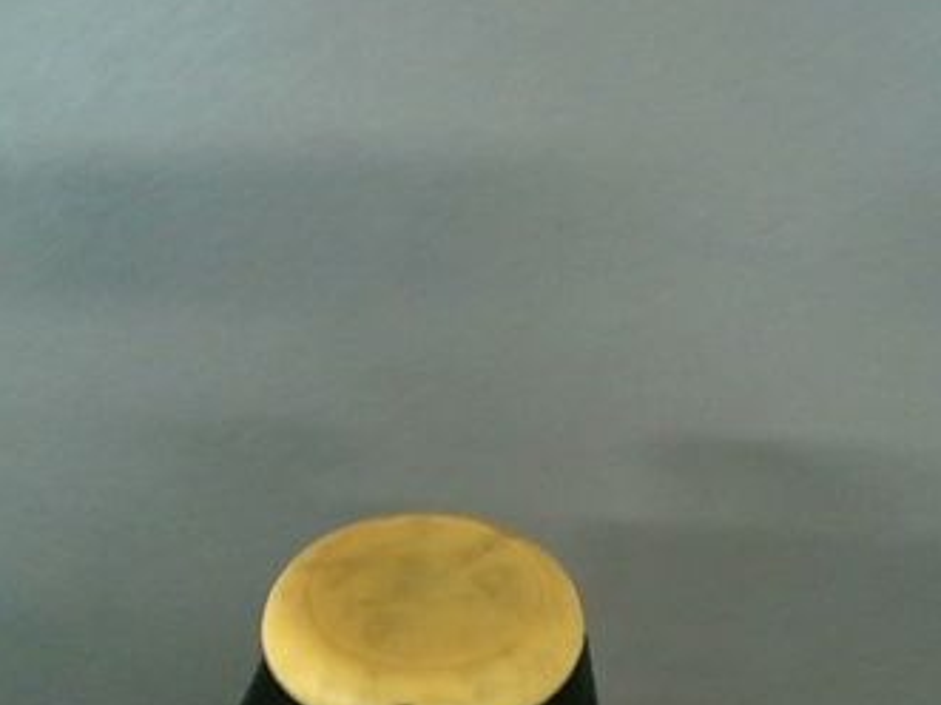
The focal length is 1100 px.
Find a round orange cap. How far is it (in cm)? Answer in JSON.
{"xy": [425, 621], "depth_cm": 13.9}
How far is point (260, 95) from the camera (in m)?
0.22
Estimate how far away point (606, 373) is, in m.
0.21
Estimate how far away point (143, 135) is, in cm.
22.7
